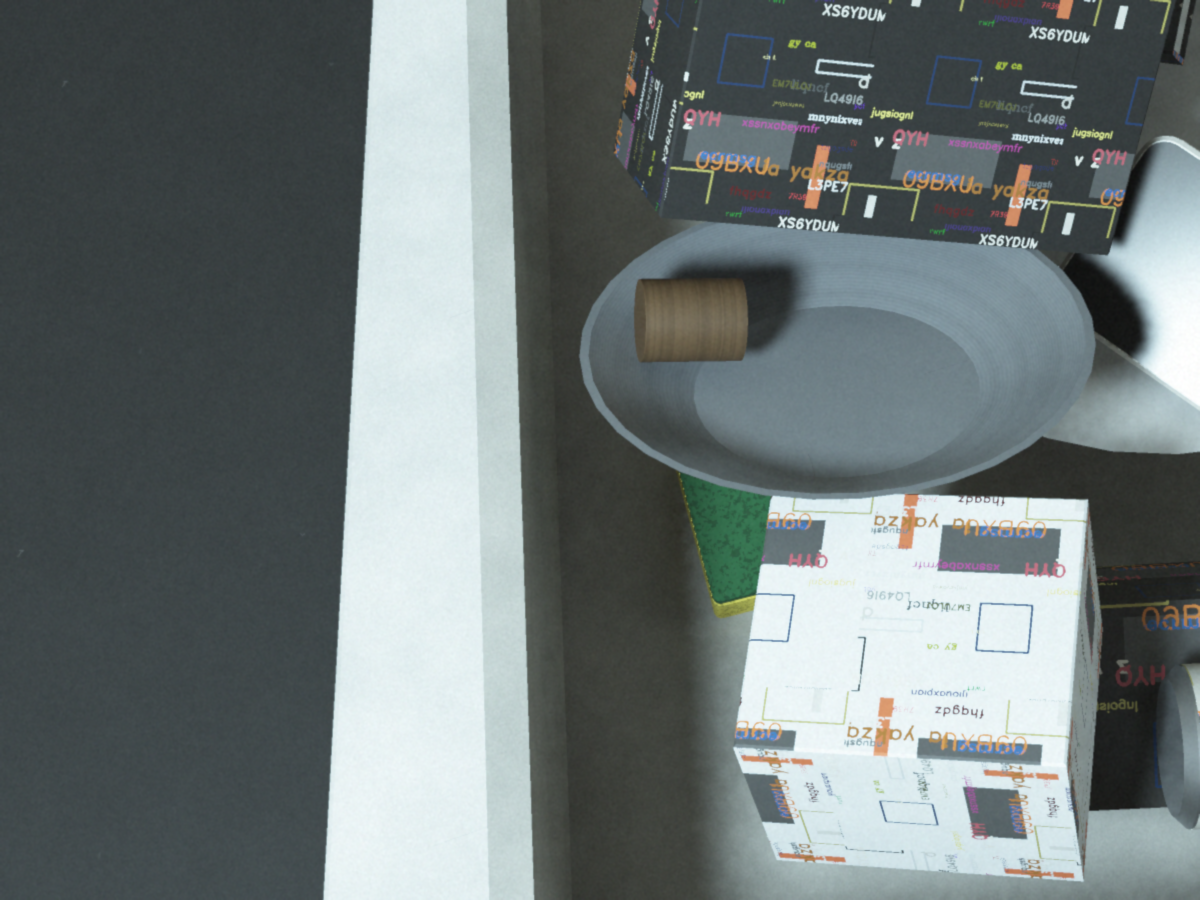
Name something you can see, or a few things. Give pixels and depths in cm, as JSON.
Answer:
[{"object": "plate", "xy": [847, 361], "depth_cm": 88.5}, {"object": "box", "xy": [925, 683], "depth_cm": 77.3}]

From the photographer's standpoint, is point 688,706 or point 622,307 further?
point 688,706

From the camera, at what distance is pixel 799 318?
2.975 ft

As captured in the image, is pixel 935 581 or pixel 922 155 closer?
pixel 935 581

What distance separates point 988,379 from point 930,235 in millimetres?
52

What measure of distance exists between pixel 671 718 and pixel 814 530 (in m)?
0.178

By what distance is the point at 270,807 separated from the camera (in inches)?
68.89

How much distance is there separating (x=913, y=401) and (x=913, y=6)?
0.129 metres

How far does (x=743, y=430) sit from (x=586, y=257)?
0.185 metres

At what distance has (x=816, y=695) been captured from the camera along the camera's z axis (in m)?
0.778

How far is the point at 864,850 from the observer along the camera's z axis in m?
0.826

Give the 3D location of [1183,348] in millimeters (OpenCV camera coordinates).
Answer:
(203, -35, 912)

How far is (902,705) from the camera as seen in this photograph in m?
0.770

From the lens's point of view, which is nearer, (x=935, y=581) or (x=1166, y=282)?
(x=935, y=581)

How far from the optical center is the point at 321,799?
174.9 centimetres

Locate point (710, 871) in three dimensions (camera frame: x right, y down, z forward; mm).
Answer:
(40, 152, 948)

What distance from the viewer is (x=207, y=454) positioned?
182.8 centimetres

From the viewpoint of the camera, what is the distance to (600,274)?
3.350ft
